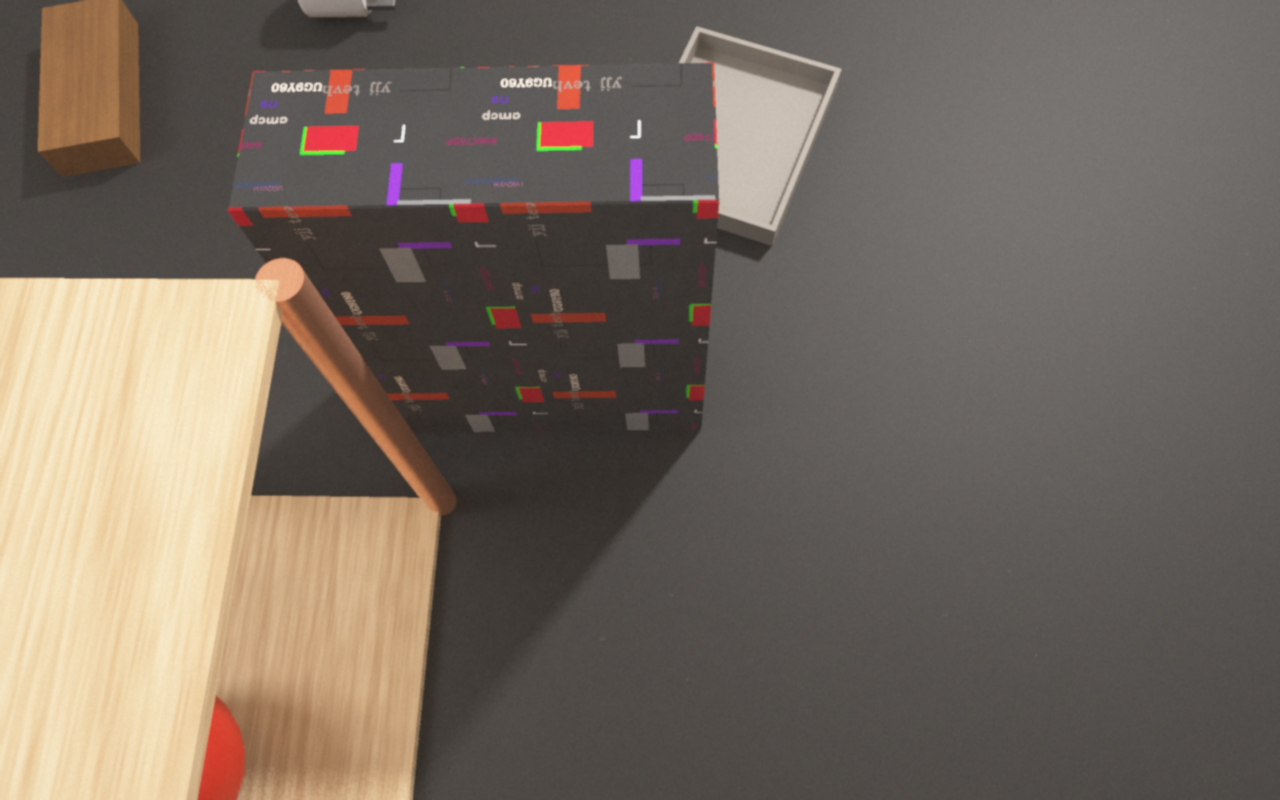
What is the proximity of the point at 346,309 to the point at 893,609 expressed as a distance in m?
0.296

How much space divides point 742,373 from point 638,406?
0.240 feet

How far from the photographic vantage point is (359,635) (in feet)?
1.620

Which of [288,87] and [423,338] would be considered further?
[423,338]

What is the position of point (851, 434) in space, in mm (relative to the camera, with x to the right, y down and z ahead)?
(112, 18, 533)

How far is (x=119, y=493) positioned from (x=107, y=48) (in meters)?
0.448

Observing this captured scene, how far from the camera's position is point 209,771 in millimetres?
418

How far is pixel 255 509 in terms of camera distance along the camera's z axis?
520 mm

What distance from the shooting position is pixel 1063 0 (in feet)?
2.101

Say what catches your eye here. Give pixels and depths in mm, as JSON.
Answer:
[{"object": "block", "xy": [89, 87], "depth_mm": 604}]

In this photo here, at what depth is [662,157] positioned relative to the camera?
34.4cm

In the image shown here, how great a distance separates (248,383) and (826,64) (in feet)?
1.487

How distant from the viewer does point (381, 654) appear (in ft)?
1.608

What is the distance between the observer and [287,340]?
22.20 inches

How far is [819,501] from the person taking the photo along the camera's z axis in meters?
0.520

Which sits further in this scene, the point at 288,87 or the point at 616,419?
the point at 616,419

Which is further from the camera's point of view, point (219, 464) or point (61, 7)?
point (61, 7)

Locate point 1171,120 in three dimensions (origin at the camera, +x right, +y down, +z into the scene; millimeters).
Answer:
(319, -168, 603)
